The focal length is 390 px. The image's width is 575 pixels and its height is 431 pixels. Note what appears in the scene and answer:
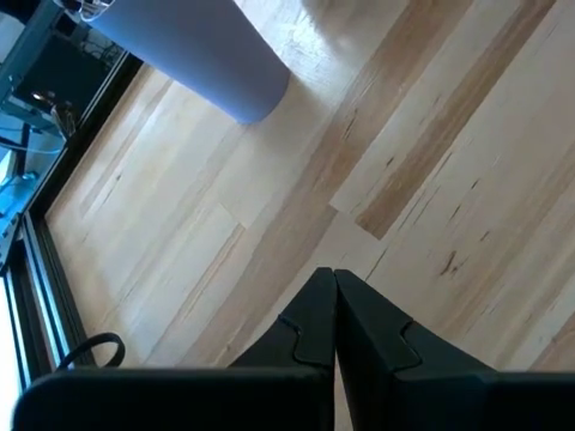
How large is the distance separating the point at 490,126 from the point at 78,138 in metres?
0.46

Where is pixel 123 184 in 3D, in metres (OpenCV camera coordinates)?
(-0.167, -0.031, 0.399)

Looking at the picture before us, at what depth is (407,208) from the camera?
0.21m

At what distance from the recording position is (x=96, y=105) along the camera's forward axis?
475 millimetres

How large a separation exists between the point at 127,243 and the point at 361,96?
0.799ft

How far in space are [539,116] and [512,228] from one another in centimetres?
5.7

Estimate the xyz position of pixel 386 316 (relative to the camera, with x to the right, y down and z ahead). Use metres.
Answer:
(0.018, 0.019, 0.072)

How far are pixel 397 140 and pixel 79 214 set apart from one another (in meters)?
0.36

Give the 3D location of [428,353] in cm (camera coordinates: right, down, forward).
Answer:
(2.2, 2.1, 5.9)

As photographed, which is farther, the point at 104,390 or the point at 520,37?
the point at 520,37

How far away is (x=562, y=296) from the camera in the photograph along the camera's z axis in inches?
6.01

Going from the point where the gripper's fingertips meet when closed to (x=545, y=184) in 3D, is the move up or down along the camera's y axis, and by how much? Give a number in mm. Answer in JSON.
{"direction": "up", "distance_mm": 34}

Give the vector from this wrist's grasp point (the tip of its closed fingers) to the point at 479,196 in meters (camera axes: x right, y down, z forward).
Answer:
(0.081, -0.029, 0.076)

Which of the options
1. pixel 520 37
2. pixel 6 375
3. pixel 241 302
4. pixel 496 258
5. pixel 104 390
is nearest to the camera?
pixel 104 390

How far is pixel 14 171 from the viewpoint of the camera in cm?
301.0

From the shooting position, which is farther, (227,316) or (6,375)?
(6,375)

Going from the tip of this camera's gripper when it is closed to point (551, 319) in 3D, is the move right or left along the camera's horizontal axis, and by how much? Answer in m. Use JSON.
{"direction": "right", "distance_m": 0.094}

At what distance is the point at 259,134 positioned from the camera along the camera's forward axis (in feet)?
0.98

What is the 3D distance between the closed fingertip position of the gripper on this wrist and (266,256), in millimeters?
146

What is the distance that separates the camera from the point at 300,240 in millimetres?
241

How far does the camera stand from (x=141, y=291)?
0.32 m

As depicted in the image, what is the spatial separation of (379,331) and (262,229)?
19.9 centimetres

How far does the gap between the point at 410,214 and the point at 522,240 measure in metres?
0.05

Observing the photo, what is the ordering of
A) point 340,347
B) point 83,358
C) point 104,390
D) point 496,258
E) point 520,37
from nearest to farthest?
point 104,390
point 340,347
point 496,258
point 520,37
point 83,358

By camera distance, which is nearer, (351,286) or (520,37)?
(351,286)

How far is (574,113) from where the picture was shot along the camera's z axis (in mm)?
173

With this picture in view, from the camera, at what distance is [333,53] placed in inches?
11.08
